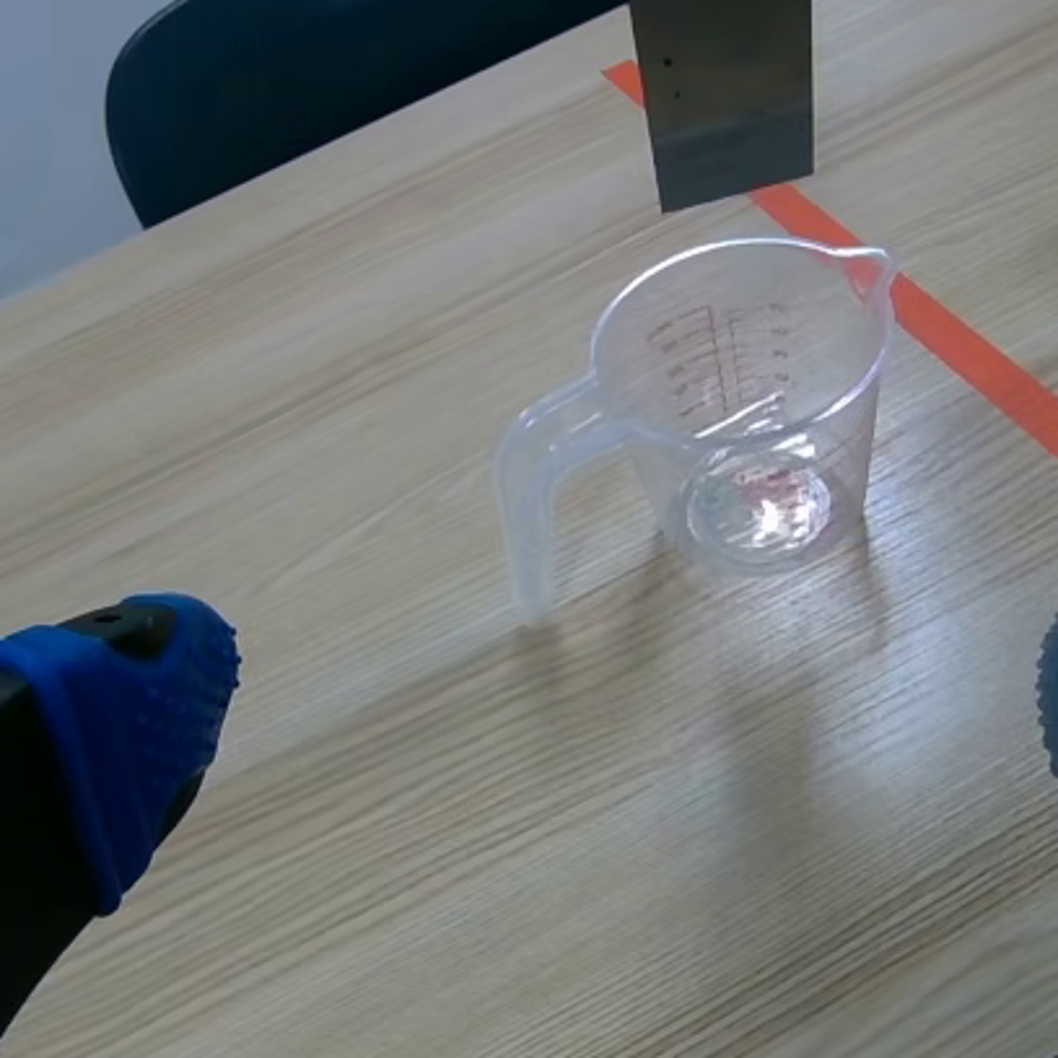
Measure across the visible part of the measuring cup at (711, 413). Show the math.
Real size ≈ 11.8 cm
Edge pixels: (499, 456), (878, 380)
Apparent size = √((878 − 499)² + (456 − 380)²) = 387 px
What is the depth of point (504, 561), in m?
0.393
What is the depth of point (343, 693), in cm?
37.4
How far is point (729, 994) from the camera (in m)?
0.283
